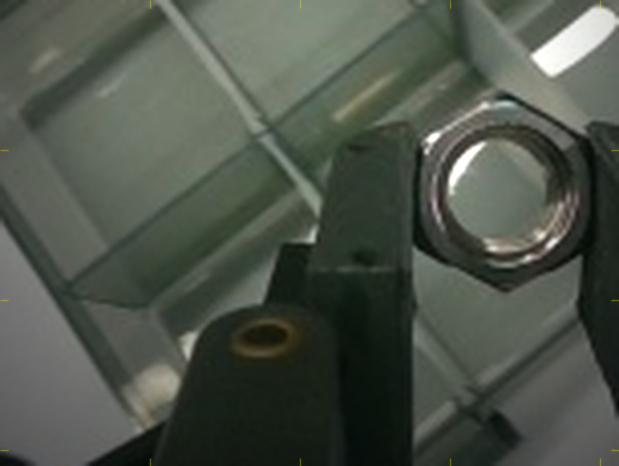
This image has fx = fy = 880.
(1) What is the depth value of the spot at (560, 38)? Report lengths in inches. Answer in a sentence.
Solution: The depth of the spot at (560, 38) is 7.8 in.
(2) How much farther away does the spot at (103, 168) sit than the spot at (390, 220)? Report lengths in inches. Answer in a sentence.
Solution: From the viewpoint, the spot at (103, 168) is farther than the spot at (390, 220) by approximately 5.4 in.
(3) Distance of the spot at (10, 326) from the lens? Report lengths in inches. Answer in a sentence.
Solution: The estimated depth of the spot at (10, 326) from the camera is 8.6 in.
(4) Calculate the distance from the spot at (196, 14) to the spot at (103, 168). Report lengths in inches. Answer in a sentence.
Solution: As the crow flies, the spot at (196, 14) to the spot at (103, 168) is 1.7 in.
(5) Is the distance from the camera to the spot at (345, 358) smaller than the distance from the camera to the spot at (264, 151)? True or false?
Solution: true
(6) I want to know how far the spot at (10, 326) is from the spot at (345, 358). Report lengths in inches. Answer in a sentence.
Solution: In the real scene, the spot at (10, 326) and the spot at (345, 358) are separated by 6.3 in, point to point.
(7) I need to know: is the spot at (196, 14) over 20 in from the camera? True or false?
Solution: false
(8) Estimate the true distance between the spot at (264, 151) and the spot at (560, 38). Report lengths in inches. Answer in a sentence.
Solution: distance from the spot at (264, 151) to the spot at (560, 38) is roughly 3.1 in
